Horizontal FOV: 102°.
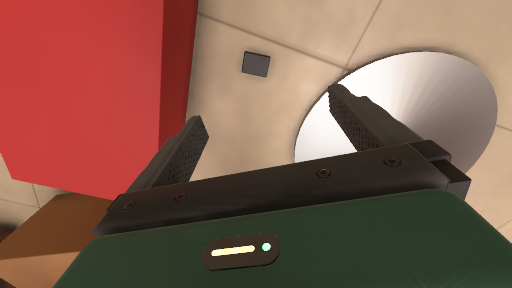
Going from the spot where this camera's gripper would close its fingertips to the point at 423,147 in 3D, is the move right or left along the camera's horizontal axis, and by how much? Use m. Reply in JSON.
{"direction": "right", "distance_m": 0.057}

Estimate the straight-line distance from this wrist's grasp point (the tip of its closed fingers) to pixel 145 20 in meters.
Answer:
0.17

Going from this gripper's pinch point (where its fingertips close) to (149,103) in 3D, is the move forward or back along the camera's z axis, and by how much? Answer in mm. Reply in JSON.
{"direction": "forward", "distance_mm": 89}

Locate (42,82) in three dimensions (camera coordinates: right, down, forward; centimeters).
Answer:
(-26.8, -7.7, 26.3)

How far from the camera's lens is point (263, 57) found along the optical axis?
1.150 feet

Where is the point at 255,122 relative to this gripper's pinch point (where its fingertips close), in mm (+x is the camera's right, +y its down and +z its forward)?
(-8, -17, 241)

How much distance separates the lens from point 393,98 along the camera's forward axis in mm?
370

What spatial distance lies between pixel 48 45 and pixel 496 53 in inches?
25.25

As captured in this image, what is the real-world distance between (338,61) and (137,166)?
0.37 metres

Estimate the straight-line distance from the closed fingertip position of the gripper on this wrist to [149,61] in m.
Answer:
0.16

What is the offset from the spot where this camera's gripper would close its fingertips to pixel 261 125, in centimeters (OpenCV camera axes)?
(0.4, -1.1, 24.4)

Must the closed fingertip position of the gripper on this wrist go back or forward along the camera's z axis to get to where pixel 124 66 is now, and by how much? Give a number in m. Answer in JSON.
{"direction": "forward", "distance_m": 0.066}

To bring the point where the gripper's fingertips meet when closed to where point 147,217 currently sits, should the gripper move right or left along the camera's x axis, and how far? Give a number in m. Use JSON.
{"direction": "left", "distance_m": 0.044}

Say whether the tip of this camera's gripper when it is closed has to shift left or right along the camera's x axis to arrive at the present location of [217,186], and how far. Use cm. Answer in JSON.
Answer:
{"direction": "left", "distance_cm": 2.1}

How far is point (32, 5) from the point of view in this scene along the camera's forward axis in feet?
0.72

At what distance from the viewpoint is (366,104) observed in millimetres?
124

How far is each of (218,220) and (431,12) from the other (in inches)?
17.24

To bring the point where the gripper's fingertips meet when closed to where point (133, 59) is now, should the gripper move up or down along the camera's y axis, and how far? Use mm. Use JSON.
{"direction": "up", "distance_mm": 72}

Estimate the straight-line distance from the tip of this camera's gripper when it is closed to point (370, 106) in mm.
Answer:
87

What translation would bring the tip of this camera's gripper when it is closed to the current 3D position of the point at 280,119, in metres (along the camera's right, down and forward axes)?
(0.042, -0.022, 0.235)
